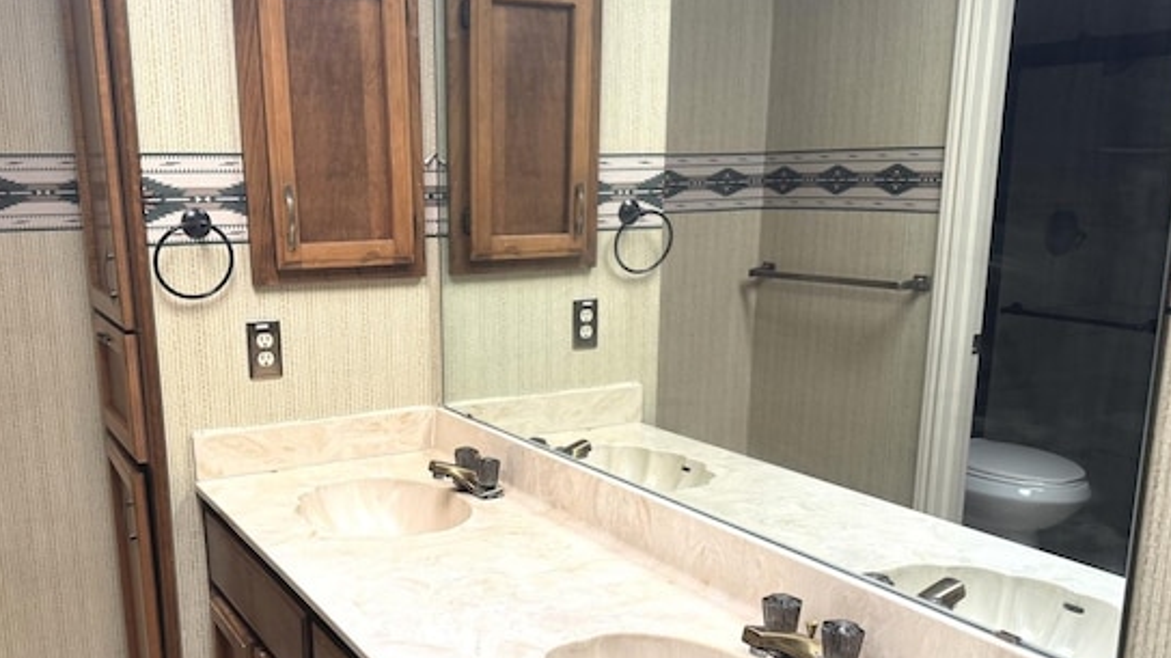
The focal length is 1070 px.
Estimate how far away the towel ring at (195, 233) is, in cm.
218.2
